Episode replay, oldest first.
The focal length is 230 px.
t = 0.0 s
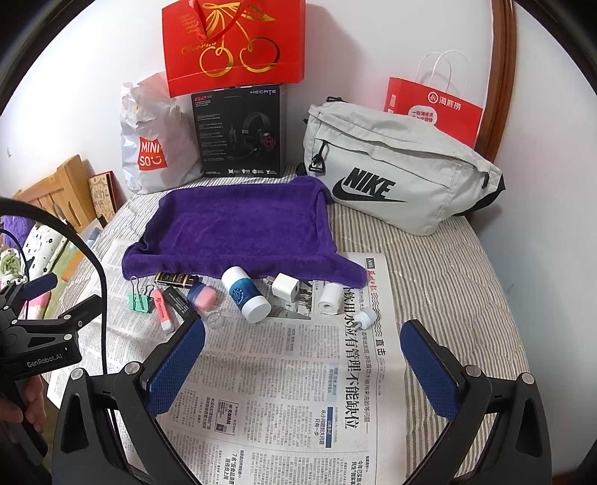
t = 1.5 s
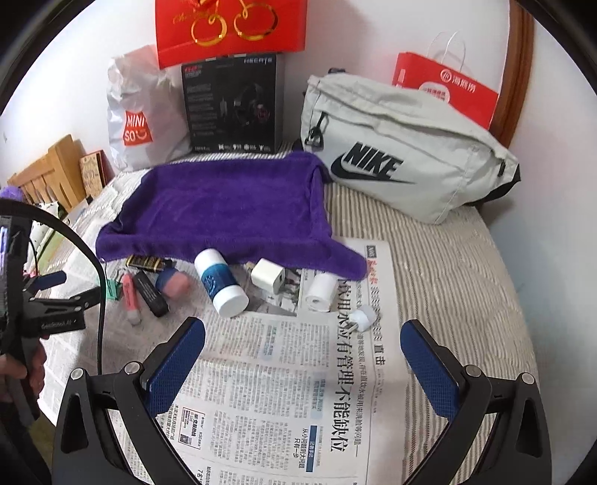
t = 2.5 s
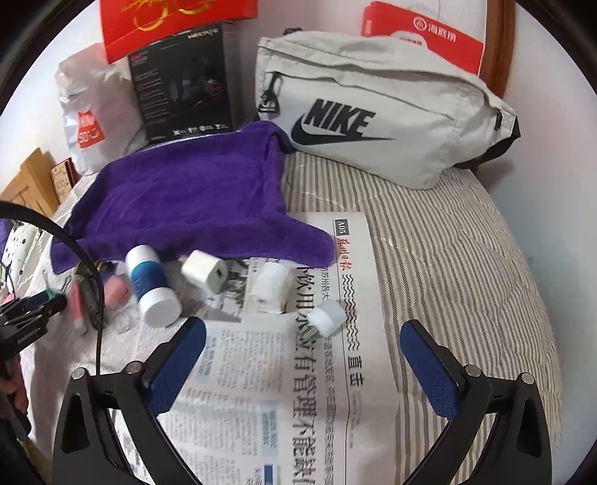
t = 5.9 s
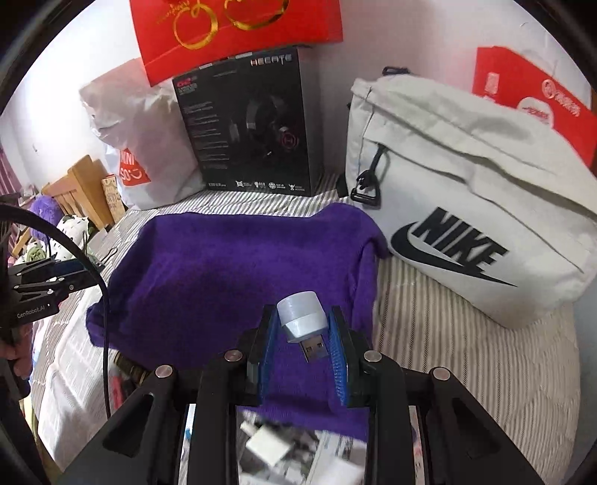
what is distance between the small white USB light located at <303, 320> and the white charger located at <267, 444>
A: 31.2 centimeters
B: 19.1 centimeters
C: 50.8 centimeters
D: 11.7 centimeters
D
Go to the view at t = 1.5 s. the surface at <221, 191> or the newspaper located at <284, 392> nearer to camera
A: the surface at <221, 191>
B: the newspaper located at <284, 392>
B
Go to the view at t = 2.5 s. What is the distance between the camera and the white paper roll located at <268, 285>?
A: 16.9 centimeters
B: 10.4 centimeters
A
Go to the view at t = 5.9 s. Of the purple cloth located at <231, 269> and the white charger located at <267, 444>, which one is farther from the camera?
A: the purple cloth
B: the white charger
A
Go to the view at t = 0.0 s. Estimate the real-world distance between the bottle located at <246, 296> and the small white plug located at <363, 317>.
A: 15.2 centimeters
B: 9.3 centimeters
A
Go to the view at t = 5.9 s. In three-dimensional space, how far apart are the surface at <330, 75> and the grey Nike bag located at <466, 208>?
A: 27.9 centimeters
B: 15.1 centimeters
A
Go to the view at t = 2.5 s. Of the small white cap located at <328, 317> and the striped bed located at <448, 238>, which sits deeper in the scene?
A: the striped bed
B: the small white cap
A
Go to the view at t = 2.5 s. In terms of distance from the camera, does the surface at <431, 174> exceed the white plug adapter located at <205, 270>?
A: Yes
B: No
A
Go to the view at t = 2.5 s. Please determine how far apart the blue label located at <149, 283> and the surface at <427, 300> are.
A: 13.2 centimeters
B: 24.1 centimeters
B
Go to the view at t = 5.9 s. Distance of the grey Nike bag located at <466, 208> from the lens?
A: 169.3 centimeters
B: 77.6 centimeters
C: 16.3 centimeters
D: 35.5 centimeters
C
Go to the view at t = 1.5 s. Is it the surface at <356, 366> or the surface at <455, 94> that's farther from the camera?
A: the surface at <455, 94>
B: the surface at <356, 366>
A
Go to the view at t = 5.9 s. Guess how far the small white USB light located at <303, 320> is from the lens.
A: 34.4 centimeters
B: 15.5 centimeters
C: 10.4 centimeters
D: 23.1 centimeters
C
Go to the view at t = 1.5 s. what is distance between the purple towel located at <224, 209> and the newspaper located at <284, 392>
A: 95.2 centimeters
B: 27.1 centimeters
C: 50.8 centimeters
B
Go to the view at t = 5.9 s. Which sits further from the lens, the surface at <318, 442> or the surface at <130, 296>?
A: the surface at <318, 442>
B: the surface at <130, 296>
B
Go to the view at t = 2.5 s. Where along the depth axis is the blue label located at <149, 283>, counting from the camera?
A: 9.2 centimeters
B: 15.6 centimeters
B
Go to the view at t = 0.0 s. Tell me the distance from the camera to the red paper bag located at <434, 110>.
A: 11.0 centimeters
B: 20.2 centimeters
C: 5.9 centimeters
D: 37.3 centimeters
D
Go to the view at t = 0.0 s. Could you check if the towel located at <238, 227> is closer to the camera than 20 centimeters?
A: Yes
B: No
B
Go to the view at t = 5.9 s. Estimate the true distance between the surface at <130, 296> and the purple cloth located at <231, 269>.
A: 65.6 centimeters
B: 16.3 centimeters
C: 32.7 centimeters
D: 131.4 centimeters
B
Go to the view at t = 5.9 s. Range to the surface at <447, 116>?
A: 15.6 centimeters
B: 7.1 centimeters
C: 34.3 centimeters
A
